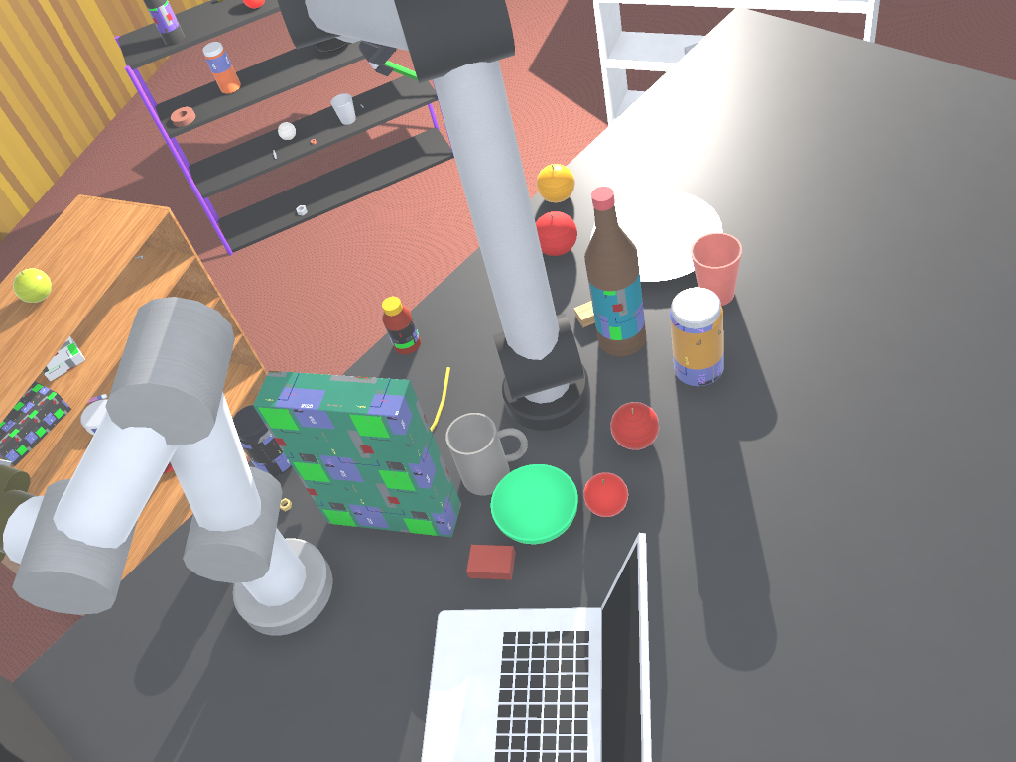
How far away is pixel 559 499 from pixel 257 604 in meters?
0.438

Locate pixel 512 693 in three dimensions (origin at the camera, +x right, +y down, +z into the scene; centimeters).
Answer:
(0.6, 38.7, 121.0)

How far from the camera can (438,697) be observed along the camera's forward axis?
4.016 ft

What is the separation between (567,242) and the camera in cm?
164.5

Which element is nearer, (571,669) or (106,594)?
(106,594)

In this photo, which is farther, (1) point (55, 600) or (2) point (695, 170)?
(2) point (695, 170)

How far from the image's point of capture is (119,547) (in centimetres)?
105.1

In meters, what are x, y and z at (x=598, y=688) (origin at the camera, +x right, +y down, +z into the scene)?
(0.111, 0.376, 1.194)

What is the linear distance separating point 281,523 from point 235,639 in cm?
18.3

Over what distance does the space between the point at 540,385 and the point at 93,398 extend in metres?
1.410

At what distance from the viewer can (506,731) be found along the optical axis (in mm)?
1180

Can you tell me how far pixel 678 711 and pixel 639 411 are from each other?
0.410 meters

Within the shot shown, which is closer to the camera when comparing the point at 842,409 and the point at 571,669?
the point at 571,669

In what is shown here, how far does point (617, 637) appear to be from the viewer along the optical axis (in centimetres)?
113.6

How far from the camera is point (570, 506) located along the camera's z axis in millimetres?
1356

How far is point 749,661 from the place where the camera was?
1.193m

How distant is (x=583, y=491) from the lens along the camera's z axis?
4.421ft

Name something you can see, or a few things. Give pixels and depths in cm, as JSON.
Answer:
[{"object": "bottle", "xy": [400, 326], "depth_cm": 155.8}, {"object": "jar", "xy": [259, 443], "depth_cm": 142.9}]
